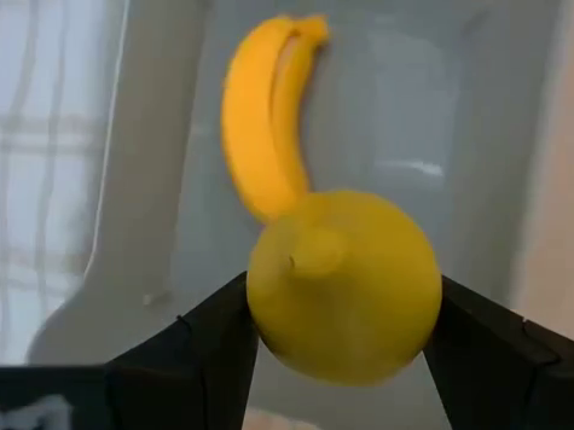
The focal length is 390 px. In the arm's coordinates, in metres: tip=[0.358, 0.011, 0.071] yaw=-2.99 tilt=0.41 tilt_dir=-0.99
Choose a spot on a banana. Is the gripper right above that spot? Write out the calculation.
Banana: pixel (271, 64)
Where the gripper would land: (336, 285)
Gap right in the image ≈ -0.031 m
Gap up in the image ≈ 0.083 m
Image right, in the arm's axes = (cos(yaw), sin(yaw)) = (cos(-2.99), sin(-2.99)) = (-0.989, -0.151)
Image up, in the arm's axes = (-sin(yaw), cos(yaw)) = (0.151, -0.989)
Move = gap right × image right + gap up × image up = -0.031 × (-0.989, -0.151) + 0.083 × (0.151, -0.989) = (0.043, -0.077) m
New position = tip + move = (0.358, 0.011) + (0.043, -0.077) = (0.401, -0.066) m
Length of the move = √(0.043² + (-0.077)²) = 0.088 m
Lined up (within 0.02 m)? 0.088 ≥ 0.02, so no
